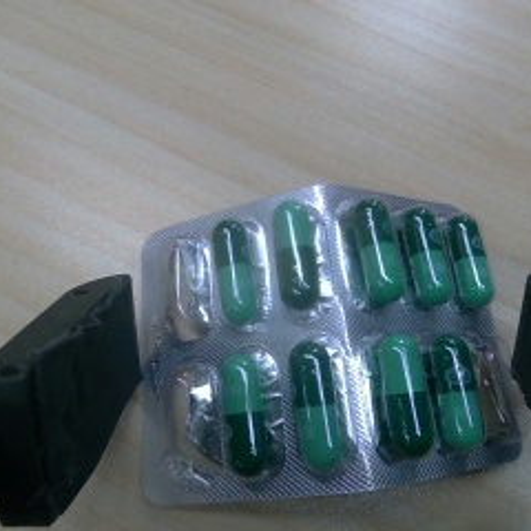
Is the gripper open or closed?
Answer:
Open
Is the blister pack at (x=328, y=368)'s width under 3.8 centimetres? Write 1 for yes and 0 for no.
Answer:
0
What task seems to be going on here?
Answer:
Picking up or placing a pack
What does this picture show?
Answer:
A silver blister pack of two-tone green capsules, with a few pockets empty, lies on a light wood-grain surface between two dark gripper fingers.
